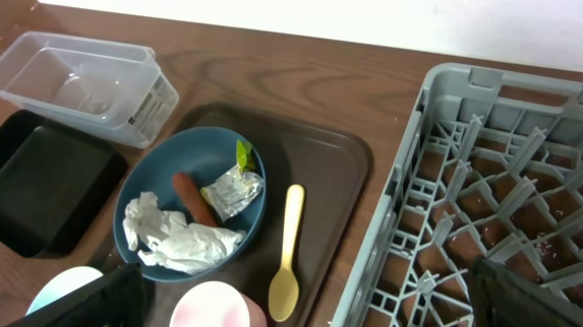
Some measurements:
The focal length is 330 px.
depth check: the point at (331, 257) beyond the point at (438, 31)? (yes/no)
No
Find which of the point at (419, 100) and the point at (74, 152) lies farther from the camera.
point at (74, 152)
